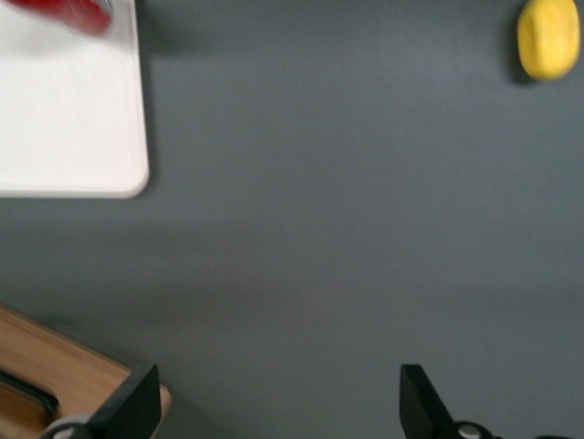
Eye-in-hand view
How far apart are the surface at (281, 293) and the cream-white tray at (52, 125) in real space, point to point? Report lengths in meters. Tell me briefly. roughly 0.333 m
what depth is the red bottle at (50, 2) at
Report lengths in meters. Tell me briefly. Estimated at 0.350 m.
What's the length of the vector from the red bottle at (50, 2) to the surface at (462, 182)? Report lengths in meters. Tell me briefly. ~0.448 m
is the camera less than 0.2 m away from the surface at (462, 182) no
